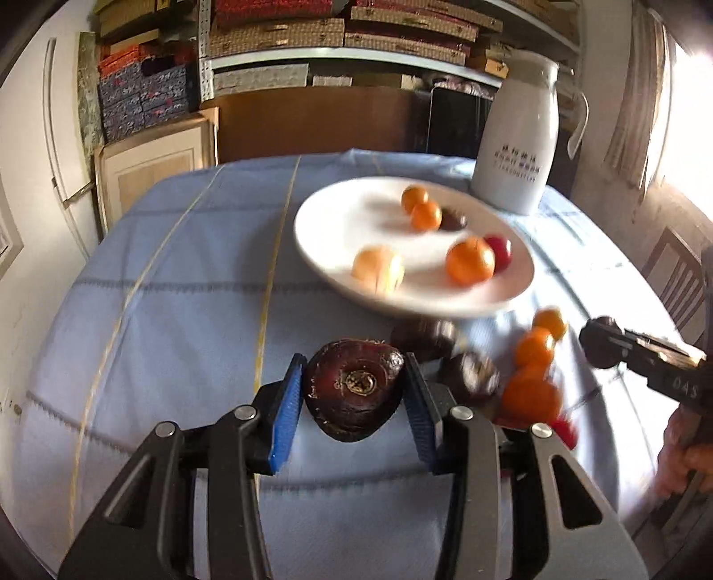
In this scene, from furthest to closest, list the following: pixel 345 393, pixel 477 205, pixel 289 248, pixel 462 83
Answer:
pixel 462 83
pixel 477 205
pixel 289 248
pixel 345 393

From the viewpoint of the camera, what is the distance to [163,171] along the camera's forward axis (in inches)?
33.57

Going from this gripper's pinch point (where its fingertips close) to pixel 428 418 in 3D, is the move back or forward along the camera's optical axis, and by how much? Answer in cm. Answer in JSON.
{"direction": "back", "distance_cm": 5.7}

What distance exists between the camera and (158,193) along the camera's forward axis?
398mm

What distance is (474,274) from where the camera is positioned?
0.223m

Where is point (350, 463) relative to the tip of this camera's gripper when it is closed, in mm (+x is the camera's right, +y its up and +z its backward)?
(-1, -66, -11)

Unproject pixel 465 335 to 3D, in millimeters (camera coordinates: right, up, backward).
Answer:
(95, -35, -214)

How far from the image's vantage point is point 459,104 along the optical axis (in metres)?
0.878

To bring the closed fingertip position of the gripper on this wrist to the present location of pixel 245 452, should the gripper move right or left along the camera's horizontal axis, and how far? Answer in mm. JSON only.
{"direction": "left", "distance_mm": 28}

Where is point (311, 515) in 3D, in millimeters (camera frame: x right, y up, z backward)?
(-23, -124, -116)

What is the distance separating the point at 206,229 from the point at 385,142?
0.974 m

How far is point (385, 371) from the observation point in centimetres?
10.4

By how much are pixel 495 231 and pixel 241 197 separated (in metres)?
0.364

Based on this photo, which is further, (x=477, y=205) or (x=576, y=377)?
(x=477, y=205)

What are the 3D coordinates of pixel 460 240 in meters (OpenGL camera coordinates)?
(0.099, 0.049, -0.233)

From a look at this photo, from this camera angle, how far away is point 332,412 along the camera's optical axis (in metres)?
0.095

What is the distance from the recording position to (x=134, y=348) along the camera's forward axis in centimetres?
17.9

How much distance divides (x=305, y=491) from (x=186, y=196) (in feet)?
1.507

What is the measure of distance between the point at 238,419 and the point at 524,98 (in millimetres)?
513

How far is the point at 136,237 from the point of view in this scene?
0.293 meters

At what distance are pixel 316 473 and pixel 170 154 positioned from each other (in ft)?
3.943

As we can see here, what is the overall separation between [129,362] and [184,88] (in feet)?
4.059

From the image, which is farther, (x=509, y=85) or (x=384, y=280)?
(x=509, y=85)

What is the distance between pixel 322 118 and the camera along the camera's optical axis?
93.7cm

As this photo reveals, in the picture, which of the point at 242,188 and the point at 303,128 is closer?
the point at 242,188

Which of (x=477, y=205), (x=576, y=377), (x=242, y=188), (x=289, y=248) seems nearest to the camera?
(x=576, y=377)

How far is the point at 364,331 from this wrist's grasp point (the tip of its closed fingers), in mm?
84
